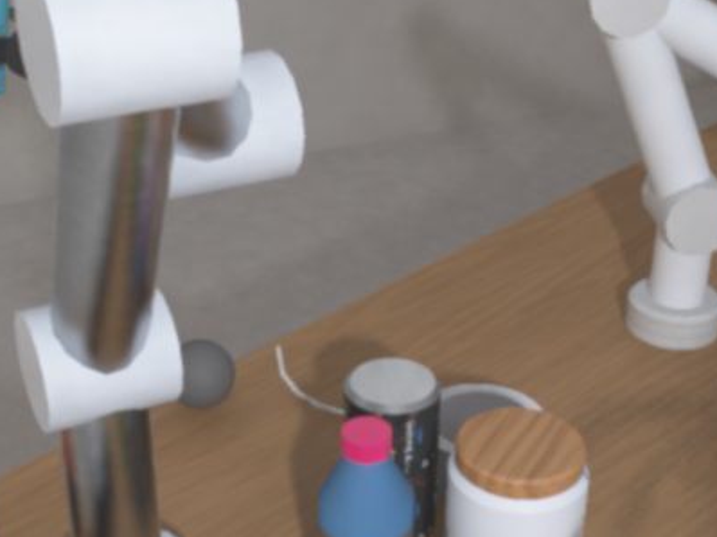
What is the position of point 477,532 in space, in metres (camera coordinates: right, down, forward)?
(0.070, 0.156, 0.774)

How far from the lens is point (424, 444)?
2.883 ft

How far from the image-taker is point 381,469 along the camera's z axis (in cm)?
77.2

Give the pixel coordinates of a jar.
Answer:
(514, 523)

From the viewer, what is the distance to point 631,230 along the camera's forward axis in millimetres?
1362

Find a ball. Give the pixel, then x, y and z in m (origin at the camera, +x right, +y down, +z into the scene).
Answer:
[205,374], at (-0.121, 0.084, 1.035)

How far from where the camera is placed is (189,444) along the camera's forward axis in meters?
1.025

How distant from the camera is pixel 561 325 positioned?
46.85 inches

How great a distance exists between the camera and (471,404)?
1013 mm

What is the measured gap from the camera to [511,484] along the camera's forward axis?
2.464 feet

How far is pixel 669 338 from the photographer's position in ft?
3.755
